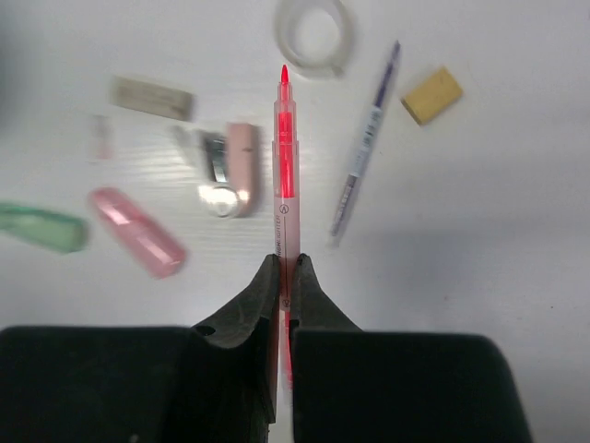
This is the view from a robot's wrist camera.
The 3D distance between the red-pink pen seen at [286, 157] and the surface at [1, 204] comes to twenty-eight centimetres.
The actual distance between the surface at [304, 31] and the surface at [181, 111] is close to ten centimetres.
The surface at [345, 290] and the surface at [523, 293] are twelve centimetres apart.
In this image, the depth of the surface at [304, 31] is roughly twenty-four centimetres.
The actual distance between the surface at [2, 159] and the surface at [333, 258] is close to twenty-seven centimetres.
